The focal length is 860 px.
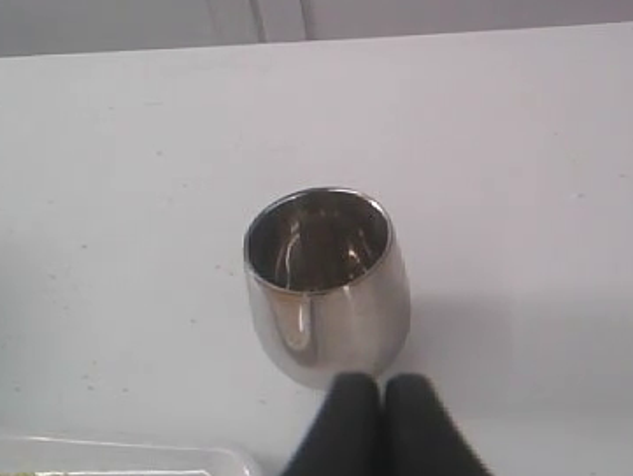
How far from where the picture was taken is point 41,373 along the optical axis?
1.469ft

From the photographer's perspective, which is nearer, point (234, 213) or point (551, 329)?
point (551, 329)

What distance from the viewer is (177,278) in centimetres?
48.4

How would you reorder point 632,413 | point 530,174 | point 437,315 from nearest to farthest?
point 632,413 → point 437,315 → point 530,174

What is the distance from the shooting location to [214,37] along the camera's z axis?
1.187m

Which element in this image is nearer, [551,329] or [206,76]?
[551,329]

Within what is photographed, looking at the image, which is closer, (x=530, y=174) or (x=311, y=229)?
(x=311, y=229)

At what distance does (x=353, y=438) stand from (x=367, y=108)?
500 millimetres

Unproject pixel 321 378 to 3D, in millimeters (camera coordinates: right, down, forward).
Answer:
(3, 64, 398)

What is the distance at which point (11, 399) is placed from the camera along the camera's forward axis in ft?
1.437

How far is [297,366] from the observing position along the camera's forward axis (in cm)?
39.5

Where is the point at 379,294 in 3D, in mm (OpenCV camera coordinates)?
(27, 24, 375)

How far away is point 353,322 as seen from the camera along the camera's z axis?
1.221 ft

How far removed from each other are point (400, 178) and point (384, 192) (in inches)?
0.62

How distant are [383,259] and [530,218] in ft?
0.475

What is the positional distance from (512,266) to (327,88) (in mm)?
216

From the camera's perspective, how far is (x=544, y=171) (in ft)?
1.673

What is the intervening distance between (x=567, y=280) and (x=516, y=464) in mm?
113

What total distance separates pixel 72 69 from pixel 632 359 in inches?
18.40

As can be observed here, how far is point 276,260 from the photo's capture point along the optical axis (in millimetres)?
400

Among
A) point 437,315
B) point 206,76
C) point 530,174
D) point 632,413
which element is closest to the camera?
point 632,413

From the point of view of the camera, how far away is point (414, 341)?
0.428 m

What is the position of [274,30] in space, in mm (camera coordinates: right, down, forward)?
(-57, -282, 1173)
